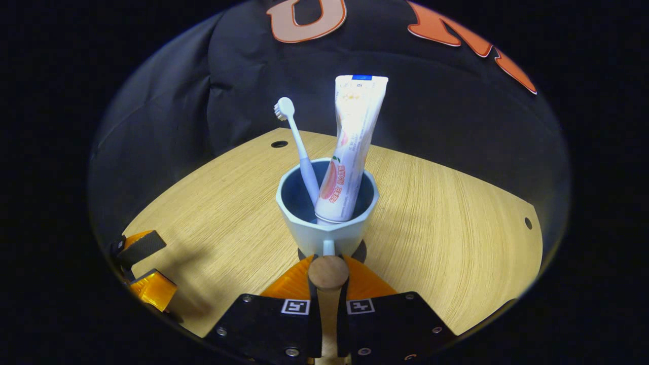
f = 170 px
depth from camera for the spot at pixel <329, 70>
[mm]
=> 329 mm.
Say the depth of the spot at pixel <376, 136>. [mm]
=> 431 mm.
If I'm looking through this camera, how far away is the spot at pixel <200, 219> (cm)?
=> 23.5 cm.
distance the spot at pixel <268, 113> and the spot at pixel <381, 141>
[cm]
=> 40.8 cm.
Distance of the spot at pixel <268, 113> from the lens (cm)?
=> 50.9 cm.
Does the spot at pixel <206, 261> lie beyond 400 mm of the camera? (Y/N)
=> N.
